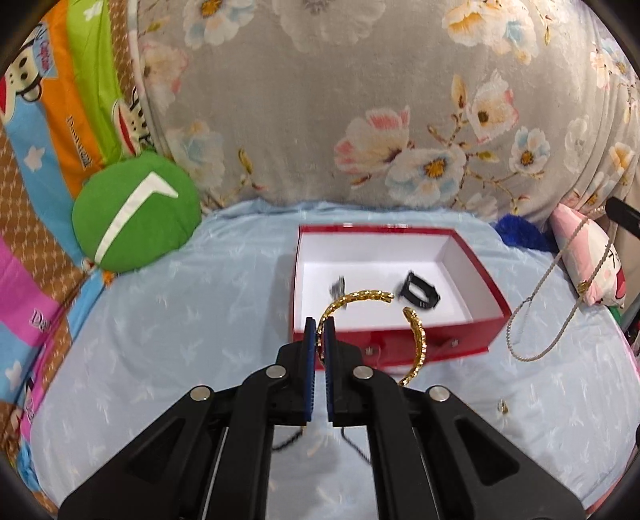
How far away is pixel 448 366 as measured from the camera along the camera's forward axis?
0.318m

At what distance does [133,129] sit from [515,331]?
1006mm

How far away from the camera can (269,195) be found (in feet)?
2.048

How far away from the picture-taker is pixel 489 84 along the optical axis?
356 mm

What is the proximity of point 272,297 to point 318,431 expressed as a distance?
9.86 inches

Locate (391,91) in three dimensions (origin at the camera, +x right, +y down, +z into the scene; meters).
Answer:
(0.152, -0.357, 0.416)

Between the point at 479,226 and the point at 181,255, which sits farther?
the point at 479,226

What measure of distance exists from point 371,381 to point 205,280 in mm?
470

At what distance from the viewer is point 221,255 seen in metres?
0.525

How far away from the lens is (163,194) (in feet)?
1.680

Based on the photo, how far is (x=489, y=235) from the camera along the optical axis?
1.827 ft

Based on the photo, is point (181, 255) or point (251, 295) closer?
point (251, 295)

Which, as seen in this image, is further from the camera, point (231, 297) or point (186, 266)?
point (186, 266)

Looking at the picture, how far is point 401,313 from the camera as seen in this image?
406mm

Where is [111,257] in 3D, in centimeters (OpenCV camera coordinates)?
(-48.6, -0.6, 42.0)

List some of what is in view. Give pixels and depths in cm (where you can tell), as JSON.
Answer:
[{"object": "light blue sheet", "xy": [160, 328], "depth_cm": 35.7}, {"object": "red box", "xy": [486, 276], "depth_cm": 35.7}, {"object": "gold open bangle", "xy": [416, 340]}]

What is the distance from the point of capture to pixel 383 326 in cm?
38.4

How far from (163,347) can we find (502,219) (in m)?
0.883
